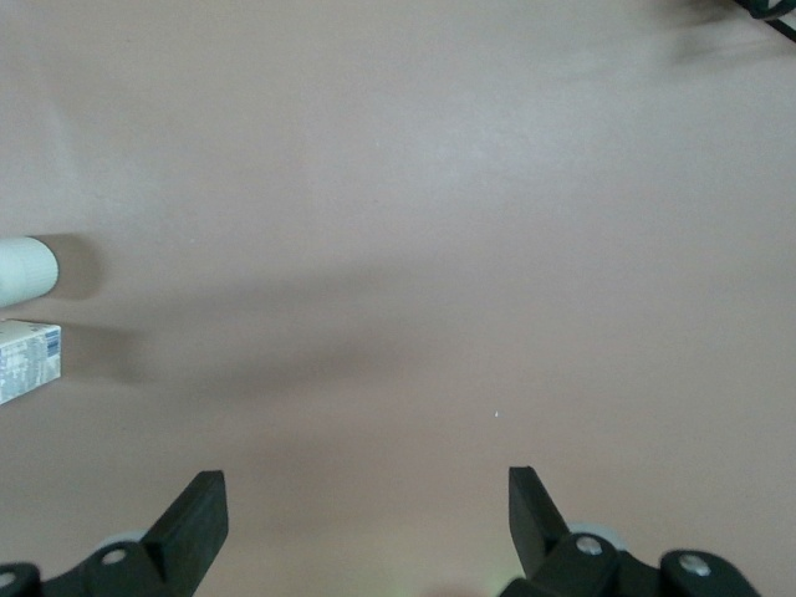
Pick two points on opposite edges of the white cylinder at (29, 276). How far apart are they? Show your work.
Actual span ≈ 7.5 cm
Edges: (29, 238), (29, 299)
Apparent span = 299 − 238 = 61 px
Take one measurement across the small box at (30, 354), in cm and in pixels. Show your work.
Actual span ≈ 8.2 cm
Edges: (30, 322), (30, 389)
Apparent span = 389 − 322 = 67 px
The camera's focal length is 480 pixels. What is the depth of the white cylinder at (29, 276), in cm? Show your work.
Depth = focal length × actual span ÷ apparent span = 480 × 7.5 ÷ 61 = 59.0 cm
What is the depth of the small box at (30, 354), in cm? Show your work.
Depth = focal length × actual span ÷ apparent span = 480 × 8.2 ÷ 67 = 58.7 cm
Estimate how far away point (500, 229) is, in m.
0.570
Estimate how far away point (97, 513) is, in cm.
66.8
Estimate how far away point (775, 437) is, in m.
0.614
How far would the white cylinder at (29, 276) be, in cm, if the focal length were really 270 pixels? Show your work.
Depth = focal length × actual span ÷ apparent span = 270 × 7.5 ÷ 61 = 33.2 cm
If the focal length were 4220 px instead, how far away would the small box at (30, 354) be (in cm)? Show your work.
Depth = focal length × actual span ÷ apparent span = 4220 × 8.2 ÷ 67 = 516.5 cm
